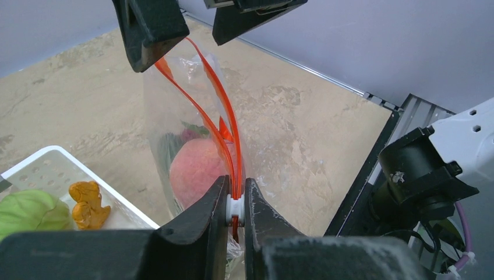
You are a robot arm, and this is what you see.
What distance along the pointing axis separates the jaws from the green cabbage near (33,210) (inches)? That'd be 1.8 in.
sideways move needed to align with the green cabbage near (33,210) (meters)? Approximately 0.232 m to the left.
